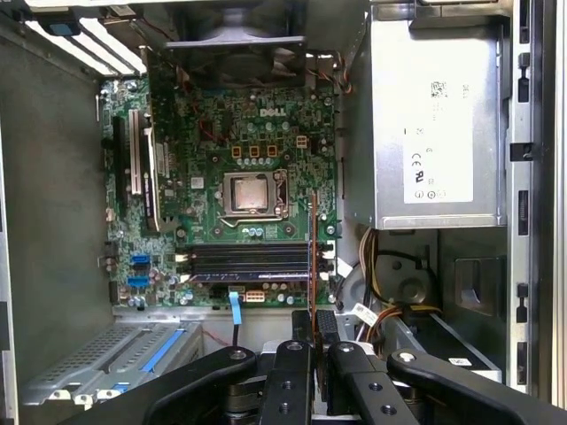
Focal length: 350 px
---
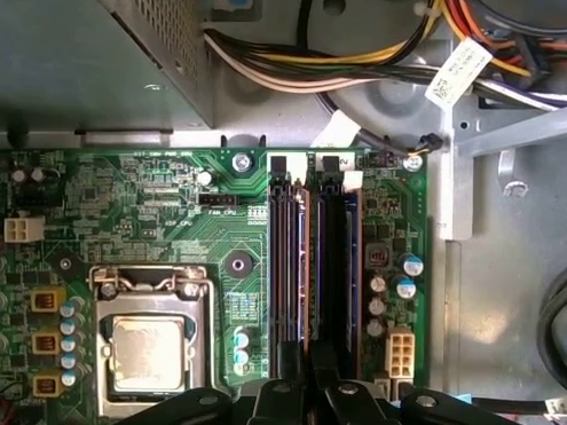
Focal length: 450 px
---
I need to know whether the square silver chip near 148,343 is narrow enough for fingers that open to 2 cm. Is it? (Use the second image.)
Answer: nope
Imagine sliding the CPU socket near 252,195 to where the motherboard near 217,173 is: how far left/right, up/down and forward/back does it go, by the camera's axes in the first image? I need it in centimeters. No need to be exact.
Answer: left 4 cm / up 2 cm / forward 1 cm
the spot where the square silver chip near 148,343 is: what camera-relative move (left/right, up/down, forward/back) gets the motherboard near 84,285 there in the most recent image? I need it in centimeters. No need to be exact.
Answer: right 3 cm / down 2 cm / back 0 cm
